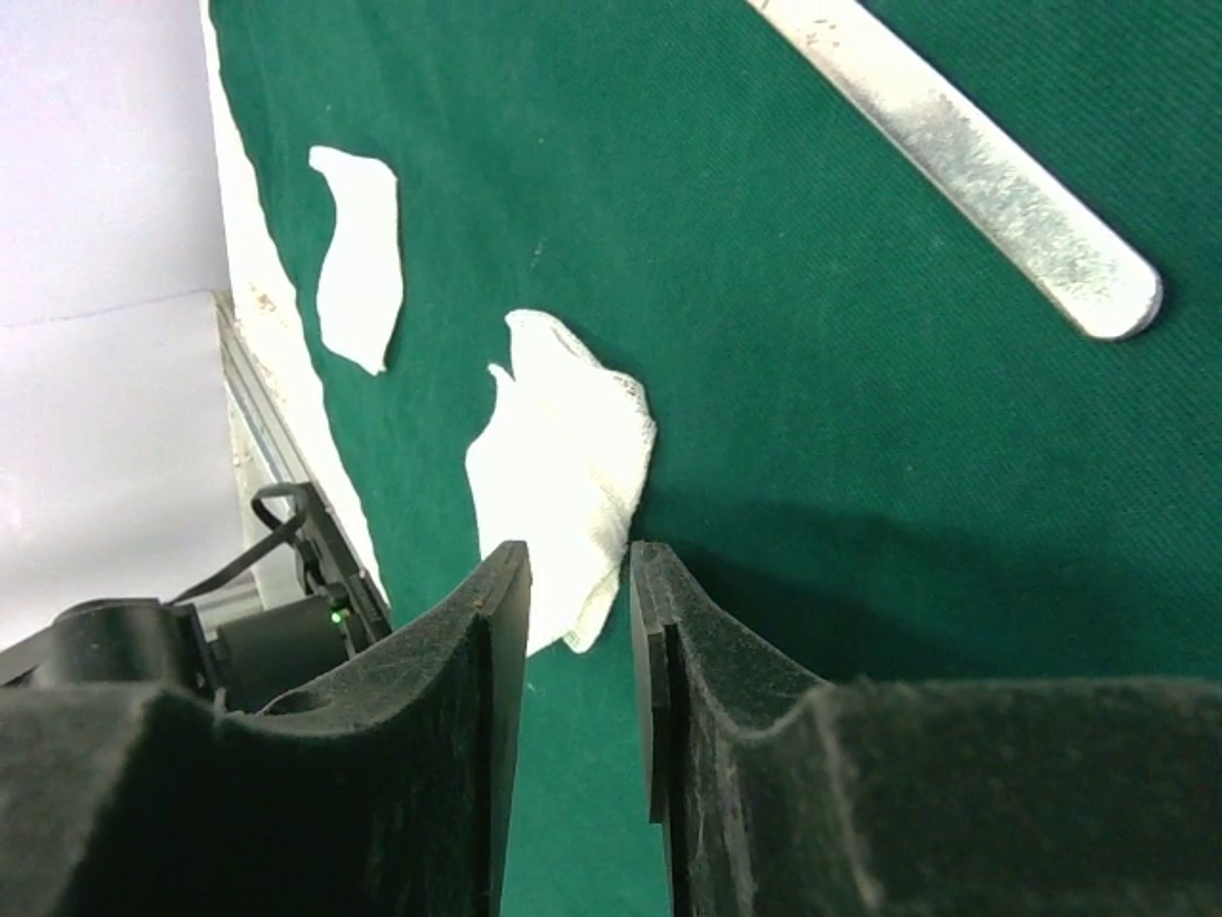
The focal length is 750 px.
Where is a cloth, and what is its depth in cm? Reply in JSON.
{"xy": [358, 297], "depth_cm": 24.8}
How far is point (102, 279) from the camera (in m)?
0.47
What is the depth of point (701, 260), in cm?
12.5
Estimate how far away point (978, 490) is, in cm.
9.4
